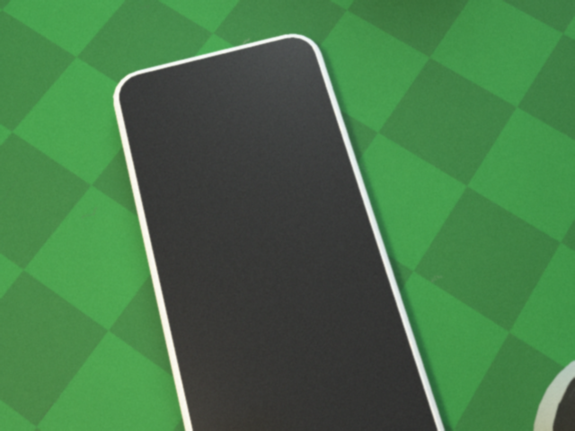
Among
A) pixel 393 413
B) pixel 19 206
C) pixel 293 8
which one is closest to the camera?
pixel 393 413

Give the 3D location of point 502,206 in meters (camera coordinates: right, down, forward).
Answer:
(0.071, -0.003, 0.219)

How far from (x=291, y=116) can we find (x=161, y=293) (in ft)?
0.23

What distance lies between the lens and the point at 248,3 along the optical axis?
24.2 centimetres

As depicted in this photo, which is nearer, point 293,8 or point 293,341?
point 293,341

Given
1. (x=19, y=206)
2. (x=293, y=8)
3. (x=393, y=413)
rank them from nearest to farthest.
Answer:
(x=393, y=413)
(x=19, y=206)
(x=293, y=8)

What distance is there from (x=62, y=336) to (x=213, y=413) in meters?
0.06

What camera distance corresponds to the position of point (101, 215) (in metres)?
0.22

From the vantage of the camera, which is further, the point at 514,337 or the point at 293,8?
the point at 293,8

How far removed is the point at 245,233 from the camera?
8.20 inches

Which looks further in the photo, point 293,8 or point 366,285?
point 293,8

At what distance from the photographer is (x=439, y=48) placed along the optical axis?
0.775ft

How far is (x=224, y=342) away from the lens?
19.9 centimetres

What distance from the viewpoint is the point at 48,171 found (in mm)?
223

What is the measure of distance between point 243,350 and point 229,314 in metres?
0.01

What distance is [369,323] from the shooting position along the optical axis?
0.656ft

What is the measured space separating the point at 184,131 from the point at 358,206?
6.2 cm

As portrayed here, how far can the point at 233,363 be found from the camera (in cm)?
19.7

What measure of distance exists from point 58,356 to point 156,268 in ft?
0.13

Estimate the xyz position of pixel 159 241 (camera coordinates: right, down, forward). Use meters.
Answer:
(-0.040, 0.008, 0.208)

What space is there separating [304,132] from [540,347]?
0.10 m

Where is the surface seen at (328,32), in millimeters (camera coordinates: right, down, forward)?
(15, -65, 238)

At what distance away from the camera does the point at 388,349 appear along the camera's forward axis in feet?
0.65
